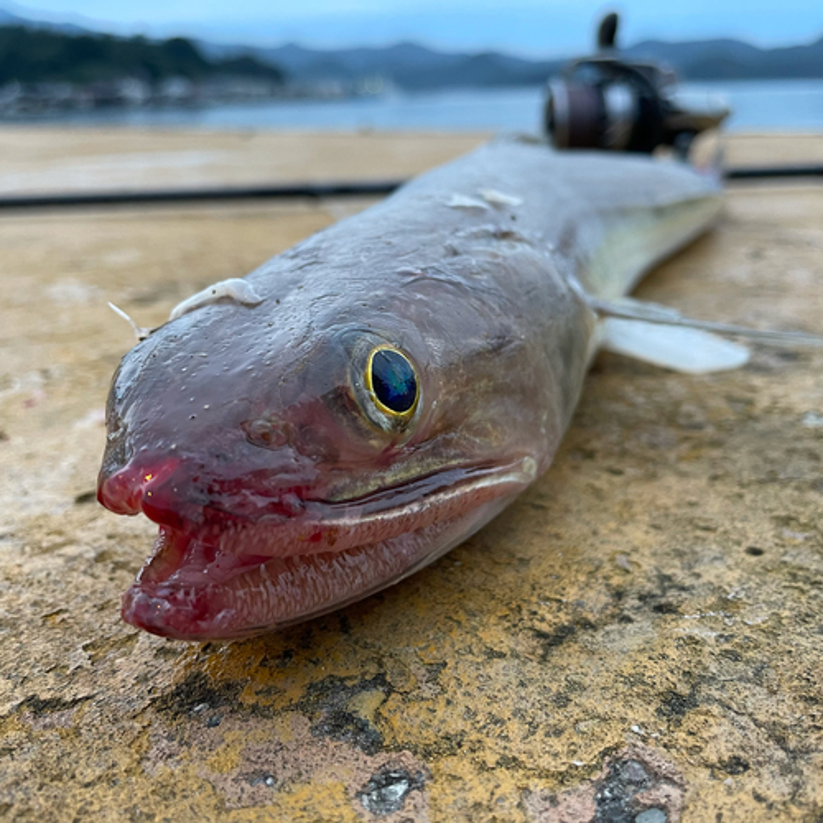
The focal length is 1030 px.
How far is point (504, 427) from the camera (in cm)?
20.2
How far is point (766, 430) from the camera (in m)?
0.256
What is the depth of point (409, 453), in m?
0.181
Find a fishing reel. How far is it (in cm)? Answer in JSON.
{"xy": [623, 104], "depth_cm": 55.3}
